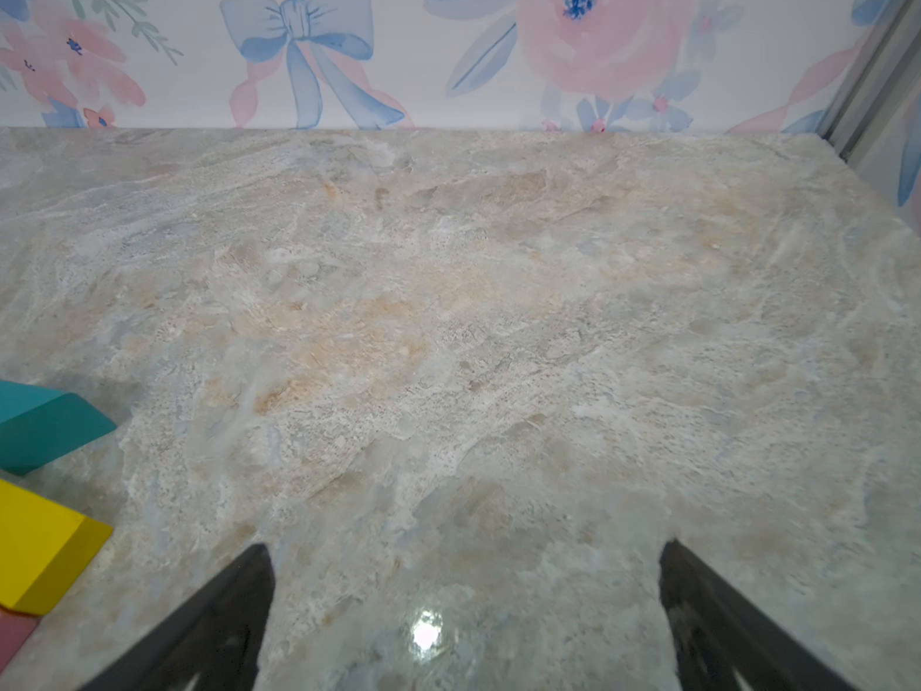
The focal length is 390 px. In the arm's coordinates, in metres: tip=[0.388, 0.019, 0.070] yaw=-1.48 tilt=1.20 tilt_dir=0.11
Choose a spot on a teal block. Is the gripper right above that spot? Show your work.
Teal block: pixel (18, 425)
Going straight down, the gripper lands at: (478, 615)
Gap right in the image ≈ -0.194 m
Gap up in the image ≈ 0.057 m
Image right, in the arm's axes = (cos(yaw), sin(yaw)) = (cos(-1.48), sin(-1.48)) = (0.091, -0.996)
Image up, in the arm's axes = (-sin(yaw), cos(yaw)) = (0.996, 0.091)
Move = gap right * image right + gap up * image up = -0.194 * (0.091, -0.996) + 0.057 * (0.996, 0.091) = (0.039, 0.198) m
New position = tip + move = (0.388, 0.019) + (0.039, 0.198) = (0.427, 0.217) m
Distance to move = sqrt(0.039^2 + 0.198^2) = 0.202 m
Lined up (within 0.02 m)? 0.202 >= 0.02, so no
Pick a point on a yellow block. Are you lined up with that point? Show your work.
Yellow block: pixel (18, 545)
Going straight down, the gripper lands at: (478, 615)
Gap right in the image ≈ -0.169 m
Gap up in the image ≈ 0.015 m
Image right, in the arm's axes = (cos(yaw), sin(yaw)) = (cos(-1.48), sin(-1.48)) = (0.091, -0.996)
Image up, in the arm's axes = (-sin(yaw), cos(yaw)) = (0.996, 0.091)
Move = gap right * image right + gap up * image up = -0.169 * (0.091, -0.996) + 0.015 * (0.996, 0.091) = (0.000, 0.170) m
New position = tip + move = (0.388, 0.019) + (0.000, 0.170) = (0.388, 0.189) m
Distance to move = sqrt(0.000^2 + 0.170^2) = 0.170 m
Lined up (within 0.02 m)? 0.170 >= 0.02, so no
